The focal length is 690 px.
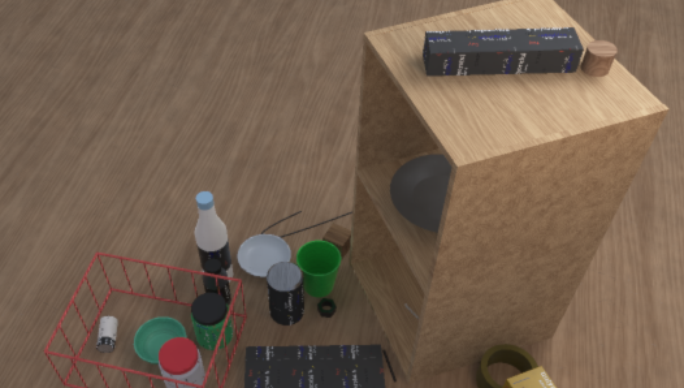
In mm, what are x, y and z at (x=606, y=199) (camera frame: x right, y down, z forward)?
(368, 9, 1012)

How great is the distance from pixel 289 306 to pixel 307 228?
0.818ft

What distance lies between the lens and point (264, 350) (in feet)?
4.054

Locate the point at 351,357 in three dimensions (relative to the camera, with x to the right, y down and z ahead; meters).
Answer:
(0.017, 0.292, 1.234)

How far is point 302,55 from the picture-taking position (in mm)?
1868

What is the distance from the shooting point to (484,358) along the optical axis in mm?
1217

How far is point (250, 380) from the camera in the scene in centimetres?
119.4

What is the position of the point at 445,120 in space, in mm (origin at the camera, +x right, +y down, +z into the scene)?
(127, -91, 884)

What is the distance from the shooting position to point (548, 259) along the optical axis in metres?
1.078

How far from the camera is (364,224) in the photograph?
1.314 metres

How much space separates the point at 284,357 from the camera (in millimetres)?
1228

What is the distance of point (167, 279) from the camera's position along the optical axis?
1.363 m

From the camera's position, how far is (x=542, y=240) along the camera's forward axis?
3.376 feet
